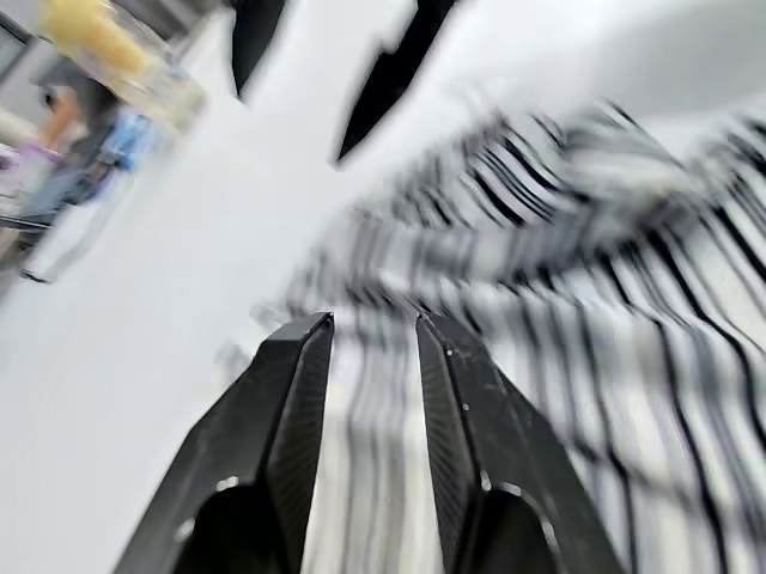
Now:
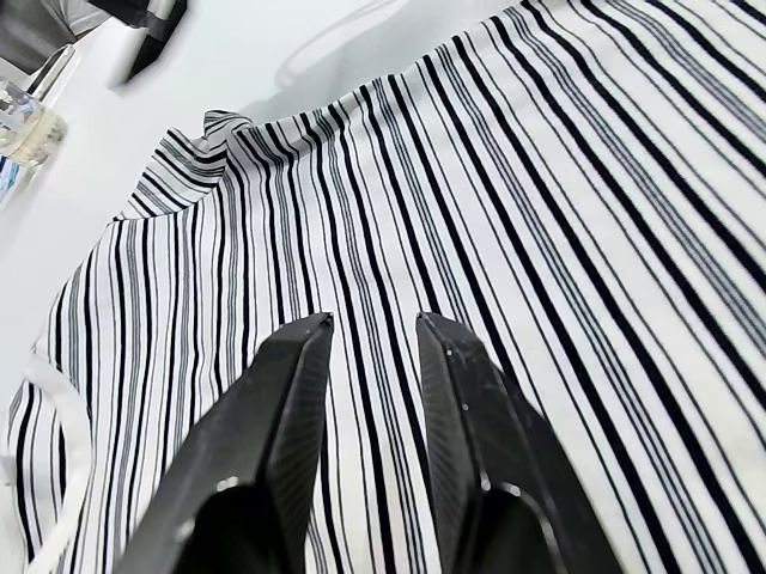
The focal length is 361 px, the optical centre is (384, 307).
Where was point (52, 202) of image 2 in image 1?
[192, 169]
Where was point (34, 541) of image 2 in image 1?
hidden
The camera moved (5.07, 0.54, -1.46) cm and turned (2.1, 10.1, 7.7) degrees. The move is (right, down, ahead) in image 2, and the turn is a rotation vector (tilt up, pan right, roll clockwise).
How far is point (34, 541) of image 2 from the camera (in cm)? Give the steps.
Match in image 1: hidden, so can't triangulate
Depth ≈ 19.8 cm
